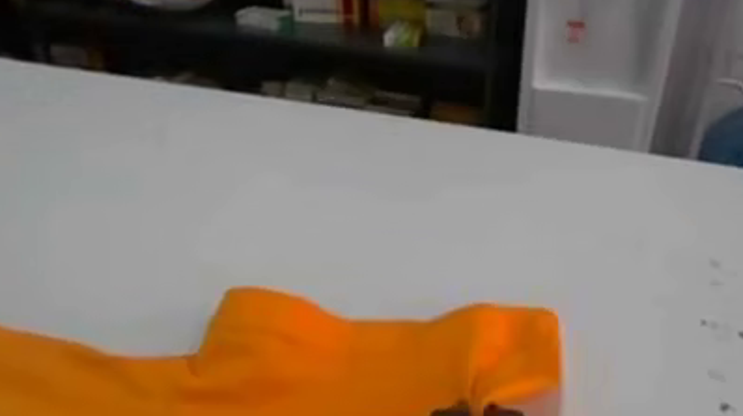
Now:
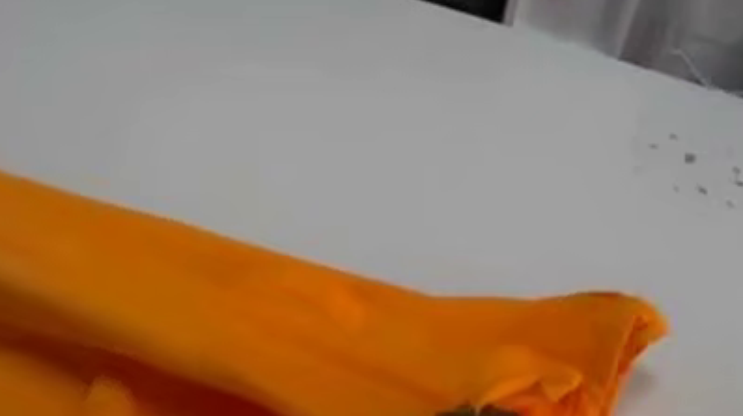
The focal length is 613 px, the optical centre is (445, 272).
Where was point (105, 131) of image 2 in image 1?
out of view
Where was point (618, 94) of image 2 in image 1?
[667, 226]
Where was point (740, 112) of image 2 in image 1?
out of view
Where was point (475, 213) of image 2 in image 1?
out of view
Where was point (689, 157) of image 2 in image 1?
out of view
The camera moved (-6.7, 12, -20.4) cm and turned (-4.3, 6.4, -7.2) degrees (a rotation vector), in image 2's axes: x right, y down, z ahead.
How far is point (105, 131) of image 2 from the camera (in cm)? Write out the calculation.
Same point in image 1: out of view, so can't triangulate
Depth ≈ 37.0 cm
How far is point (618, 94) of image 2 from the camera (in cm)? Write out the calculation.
Same point in image 1: (667, 226)
Lens distortion: small
Without the rotation = (667, 226) rotated by (4.3, -6.4, 7.2) degrees = (600, 205)
Disparity in y = 205 − 94 = 111 px
Pixels from centre = 205 − 272 = -67 px
Depth = (focal length × move down − pixels from centre × move ahead) / disparity = (613 × 12 − (-67) × (-20.4)) / 111 = (7356 − 1366.8) / 111 = 5989.2 / 111 = 54.0 cm
